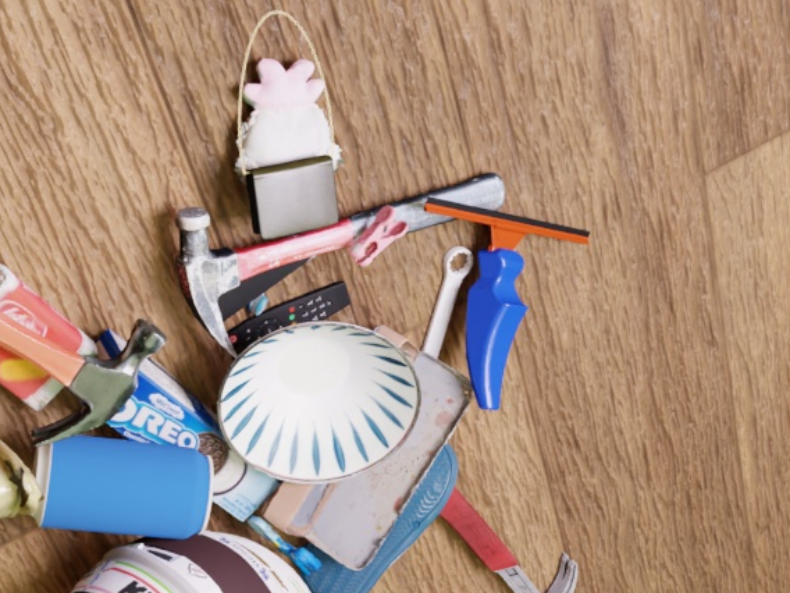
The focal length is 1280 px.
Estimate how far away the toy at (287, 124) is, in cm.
107.3
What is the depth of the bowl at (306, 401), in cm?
112.9
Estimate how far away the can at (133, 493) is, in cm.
108.1
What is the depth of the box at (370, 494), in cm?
120.5
